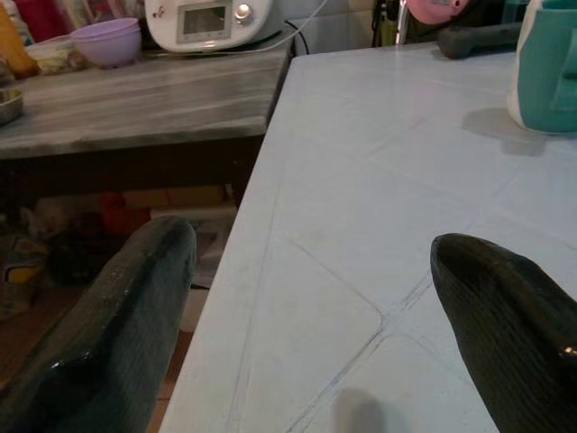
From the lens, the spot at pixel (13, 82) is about 0.800 m away.
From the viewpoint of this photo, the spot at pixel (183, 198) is 1.004 m away.
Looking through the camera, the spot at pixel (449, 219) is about 0.224 m away.
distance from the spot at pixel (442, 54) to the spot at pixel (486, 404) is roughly 0.590 m
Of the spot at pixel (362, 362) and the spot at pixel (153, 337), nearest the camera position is the spot at pixel (153, 337).
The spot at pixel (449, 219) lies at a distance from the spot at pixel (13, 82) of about 0.964 m.
